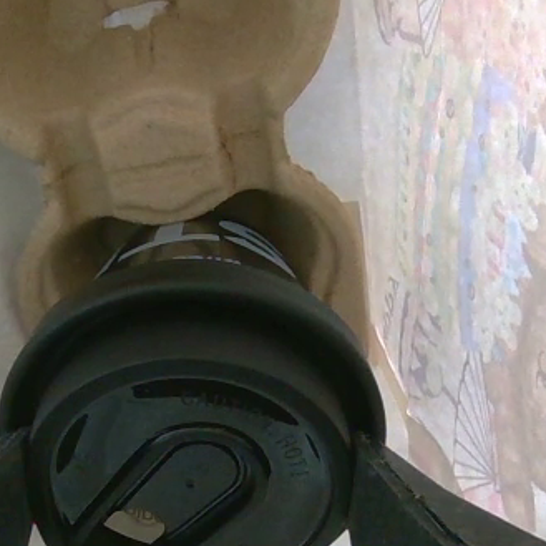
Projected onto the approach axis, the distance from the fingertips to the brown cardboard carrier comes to 3 in.
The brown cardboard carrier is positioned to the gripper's left.
